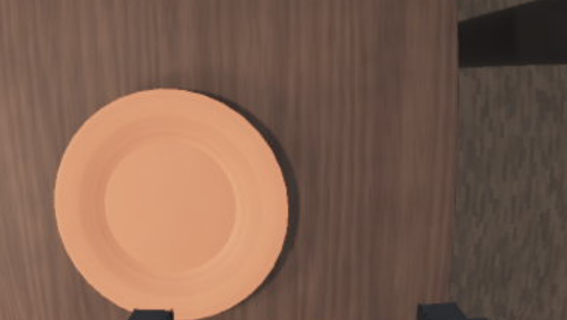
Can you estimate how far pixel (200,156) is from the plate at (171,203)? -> roughly 4.9 centimetres
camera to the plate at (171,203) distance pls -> roughly 43.3 centimetres
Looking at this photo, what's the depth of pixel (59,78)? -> roughly 41.6 centimetres
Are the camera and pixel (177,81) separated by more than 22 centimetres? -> yes
